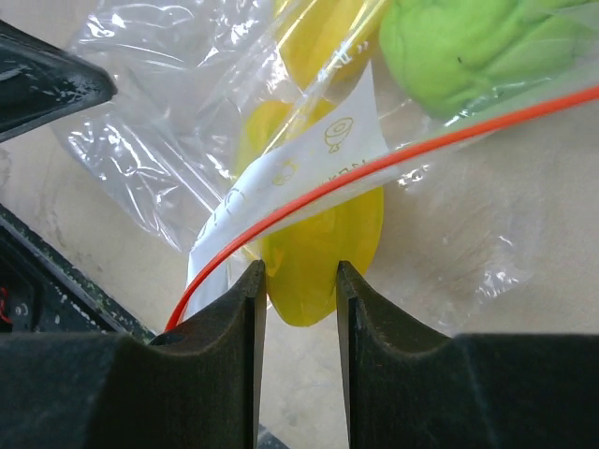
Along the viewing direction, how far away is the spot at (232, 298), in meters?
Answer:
0.103 meters
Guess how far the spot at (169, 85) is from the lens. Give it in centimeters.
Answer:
25.6 centimeters
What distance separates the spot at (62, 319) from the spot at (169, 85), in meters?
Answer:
0.283 meters
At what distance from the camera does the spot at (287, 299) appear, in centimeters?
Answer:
14.8 centimeters
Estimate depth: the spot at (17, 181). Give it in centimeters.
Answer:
40.4 centimeters
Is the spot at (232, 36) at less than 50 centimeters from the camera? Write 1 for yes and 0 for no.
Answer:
1
